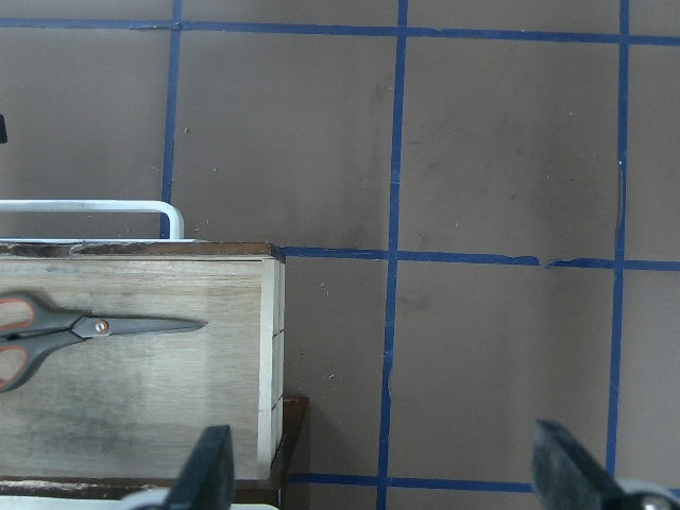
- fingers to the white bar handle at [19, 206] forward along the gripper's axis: 220 mm.
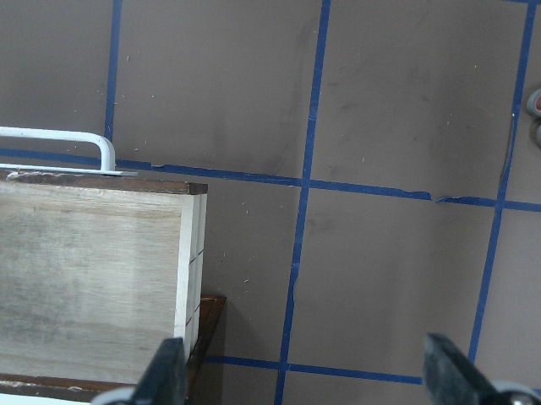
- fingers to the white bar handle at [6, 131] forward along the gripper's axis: 171 mm.
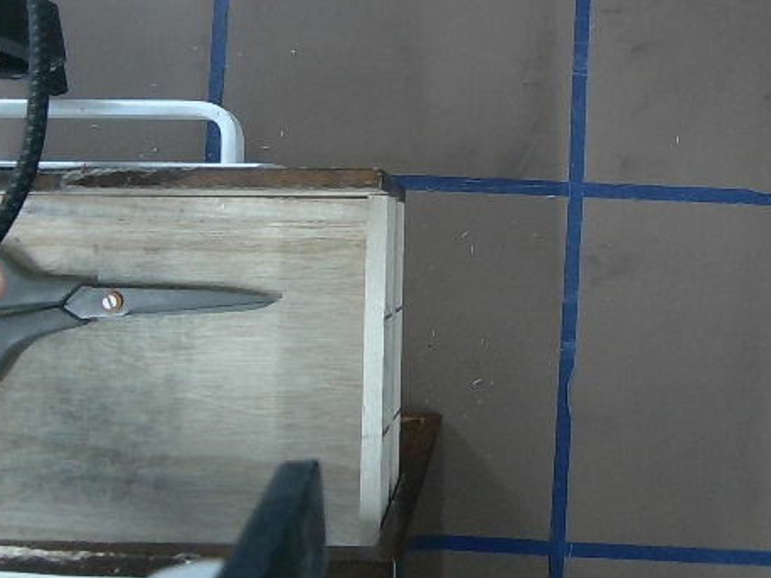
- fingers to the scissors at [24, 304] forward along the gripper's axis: 226 mm.
